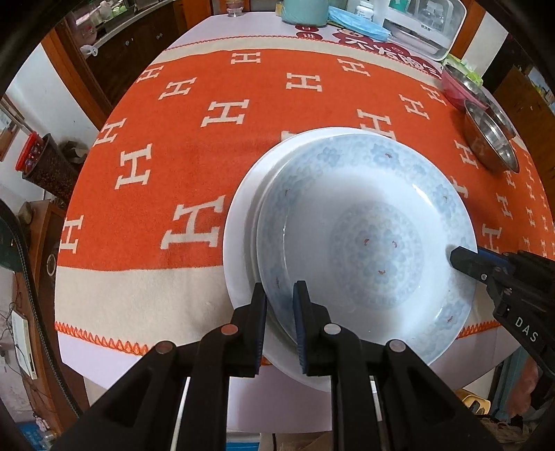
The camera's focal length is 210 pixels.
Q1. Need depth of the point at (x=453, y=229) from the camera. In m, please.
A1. Looks like 0.139 meters.

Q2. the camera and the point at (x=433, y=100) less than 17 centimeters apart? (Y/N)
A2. N

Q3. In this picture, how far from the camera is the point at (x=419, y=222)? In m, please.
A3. Estimated at 0.153 meters.

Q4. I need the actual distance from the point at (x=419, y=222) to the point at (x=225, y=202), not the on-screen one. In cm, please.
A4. That's roughly 16.5 centimeters.

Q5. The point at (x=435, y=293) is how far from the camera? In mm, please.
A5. Somewhere near 138 millimeters.

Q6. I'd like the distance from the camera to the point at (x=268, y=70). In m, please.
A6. Roughly 0.233 meters.

